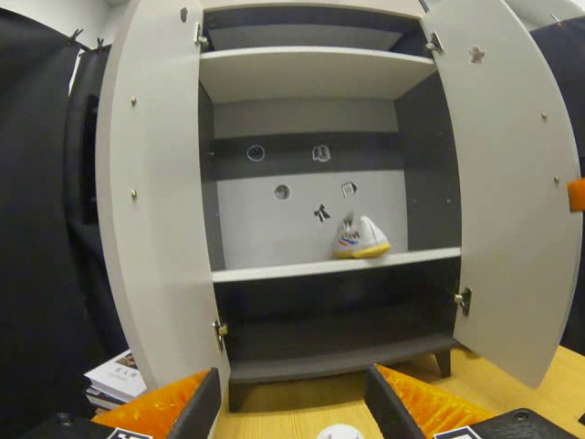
farther object (the surface at column 470, row 196 | the surface at column 99, row 281): the surface at column 99, row 281
farther object (the surface at column 414, row 152 | the surface at column 157, row 56): the surface at column 414, row 152
farther object (the surface at column 474, row 77 | the surface at column 134, row 385): the surface at column 134, row 385
Euclidean the surface at column 414, row 152–the surface at column 157, row 56: 59 cm
camera-to-surface at column 314, row 241 distance: 72 cm
distance between the surface at column 314, row 241 and the surface at column 99, row 281: 72 cm
d(the surface at column 474, row 77, the surface at column 470, row 196): 24 cm
